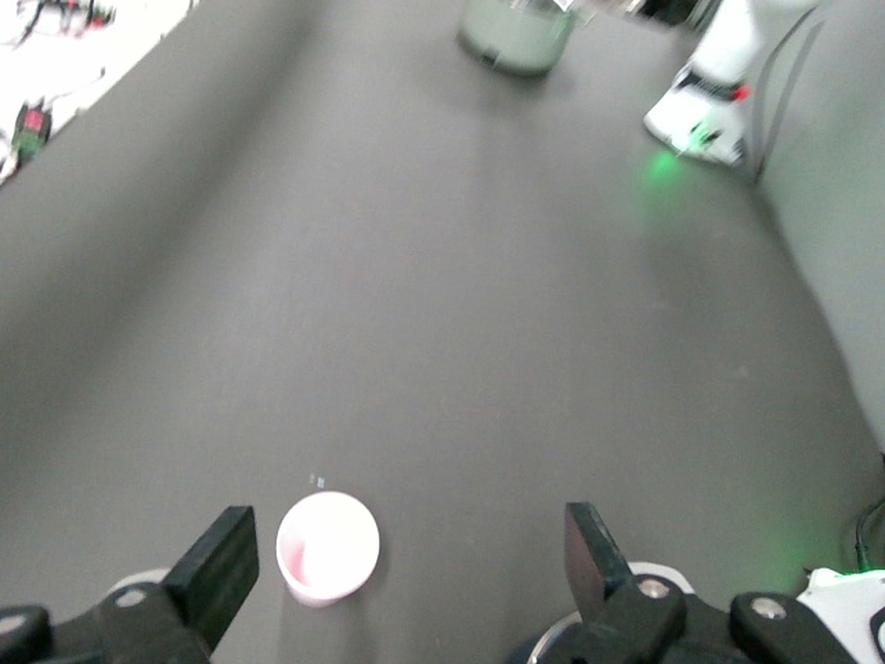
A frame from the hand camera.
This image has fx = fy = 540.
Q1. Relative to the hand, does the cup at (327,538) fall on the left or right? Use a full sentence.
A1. To bring the tool in line with the cup at (327,538), nudge it left.

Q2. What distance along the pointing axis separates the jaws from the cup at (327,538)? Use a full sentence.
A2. Projected onto the approach axis, the distance from the fingertips to the cup at (327,538) comes to 25.6 cm.

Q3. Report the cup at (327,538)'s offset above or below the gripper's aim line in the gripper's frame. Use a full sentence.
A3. The TCP, moving up or down in the tool frame to center on the cup at (327,538), needs to go 12.2 cm down.

